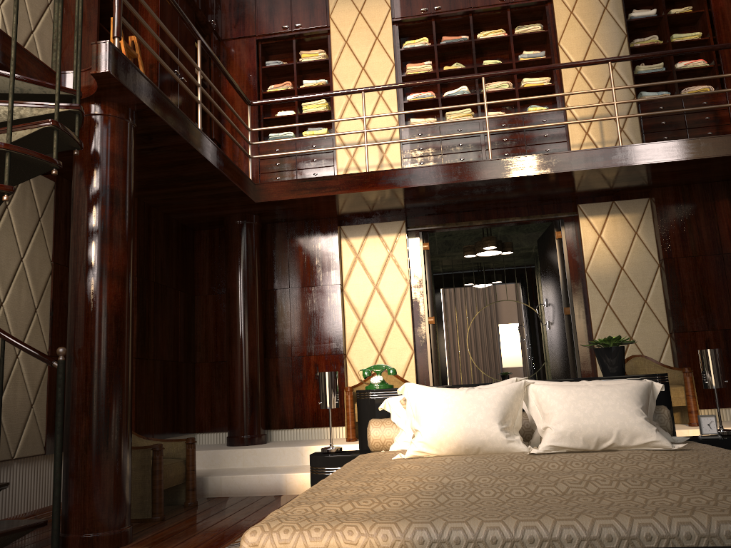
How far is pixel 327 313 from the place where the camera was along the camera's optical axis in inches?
218

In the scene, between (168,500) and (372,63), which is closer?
(168,500)

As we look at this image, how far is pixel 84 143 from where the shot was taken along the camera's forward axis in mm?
3243

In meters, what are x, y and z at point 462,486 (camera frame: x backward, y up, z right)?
(-1.71, -0.58, 0.26)

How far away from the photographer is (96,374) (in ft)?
9.94

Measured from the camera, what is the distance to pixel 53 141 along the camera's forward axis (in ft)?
8.72

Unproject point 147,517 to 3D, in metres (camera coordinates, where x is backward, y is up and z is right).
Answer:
(-3.54, -1.36, -1.22)

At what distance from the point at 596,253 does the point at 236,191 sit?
3.03m

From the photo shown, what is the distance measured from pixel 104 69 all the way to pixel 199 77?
1.32 metres

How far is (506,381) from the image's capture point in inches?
118

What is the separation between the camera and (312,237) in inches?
224

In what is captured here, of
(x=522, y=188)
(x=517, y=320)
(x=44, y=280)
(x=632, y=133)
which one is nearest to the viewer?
(x=44, y=280)

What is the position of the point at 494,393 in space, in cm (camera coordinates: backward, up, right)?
(-252, -48, 51)

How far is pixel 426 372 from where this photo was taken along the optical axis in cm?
555

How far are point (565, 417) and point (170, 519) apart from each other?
93.9 inches

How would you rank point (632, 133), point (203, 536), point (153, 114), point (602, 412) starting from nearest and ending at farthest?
1. point (602, 412)
2. point (203, 536)
3. point (153, 114)
4. point (632, 133)

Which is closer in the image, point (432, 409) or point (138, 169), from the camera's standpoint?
point (432, 409)

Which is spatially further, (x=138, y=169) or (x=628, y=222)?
(x=628, y=222)

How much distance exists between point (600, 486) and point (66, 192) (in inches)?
156

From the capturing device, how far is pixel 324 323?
5526 mm

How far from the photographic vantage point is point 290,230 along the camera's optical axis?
225 inches

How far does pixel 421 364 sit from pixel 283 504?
2040mm

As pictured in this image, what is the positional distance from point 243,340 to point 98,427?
2.25 m
